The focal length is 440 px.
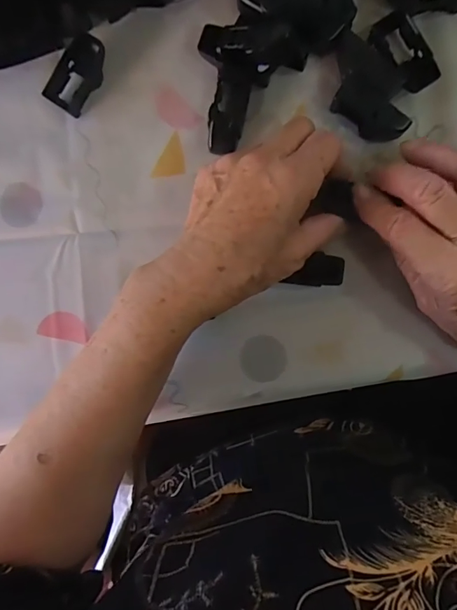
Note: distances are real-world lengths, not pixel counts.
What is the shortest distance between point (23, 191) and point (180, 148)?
0.12 m

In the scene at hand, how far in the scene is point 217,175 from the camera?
25.9 cm

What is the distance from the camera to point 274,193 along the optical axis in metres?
0.24

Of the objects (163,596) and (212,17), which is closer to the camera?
(163,596)

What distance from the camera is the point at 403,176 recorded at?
25.5 cm

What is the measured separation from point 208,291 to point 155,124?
0.463 ft

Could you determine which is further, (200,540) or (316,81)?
(316,81)

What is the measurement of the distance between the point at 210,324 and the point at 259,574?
0.498ft

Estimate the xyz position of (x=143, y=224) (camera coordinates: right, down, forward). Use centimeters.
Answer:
(-6.0, -5.7, 31.2)

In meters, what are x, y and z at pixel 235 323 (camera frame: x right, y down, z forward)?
(0.005, 0.013, 0.308)

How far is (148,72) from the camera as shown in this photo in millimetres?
302

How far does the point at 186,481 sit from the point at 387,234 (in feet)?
0.83

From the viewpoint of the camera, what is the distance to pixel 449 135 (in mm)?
292

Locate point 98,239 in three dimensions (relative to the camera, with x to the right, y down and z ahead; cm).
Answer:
(-9.2, -4.7, 31.3)

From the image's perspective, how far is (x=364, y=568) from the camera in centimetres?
23.7

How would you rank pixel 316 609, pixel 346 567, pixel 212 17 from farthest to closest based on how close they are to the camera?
1. pixel 212 17
2. pixel 346 567
3. pixel 316 609

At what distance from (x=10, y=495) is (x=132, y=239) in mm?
174

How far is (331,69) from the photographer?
0.30 meters

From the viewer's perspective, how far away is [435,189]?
0.24 metres

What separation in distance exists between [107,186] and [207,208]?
9.5 cm

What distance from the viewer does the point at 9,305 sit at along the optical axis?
0.32 meters

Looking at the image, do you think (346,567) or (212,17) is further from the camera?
(212,17)

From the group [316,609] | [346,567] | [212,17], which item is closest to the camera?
[316,609]
